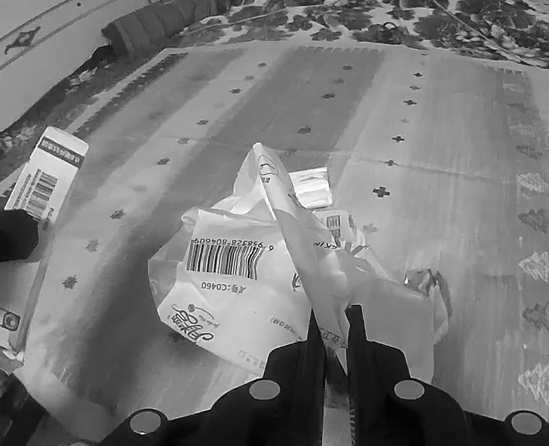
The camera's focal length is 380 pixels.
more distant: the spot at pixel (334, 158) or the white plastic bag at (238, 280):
spot at pixel (334, 158)
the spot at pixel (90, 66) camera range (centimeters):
103.6
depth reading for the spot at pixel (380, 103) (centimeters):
59.2
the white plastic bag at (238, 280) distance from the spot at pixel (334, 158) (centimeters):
39.1
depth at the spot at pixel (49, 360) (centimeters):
36.4
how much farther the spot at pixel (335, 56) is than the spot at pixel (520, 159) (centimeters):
32.3
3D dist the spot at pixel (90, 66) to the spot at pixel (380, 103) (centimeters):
93.3
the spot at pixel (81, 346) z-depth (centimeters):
36.6
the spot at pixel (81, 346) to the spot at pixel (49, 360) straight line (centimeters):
5.3
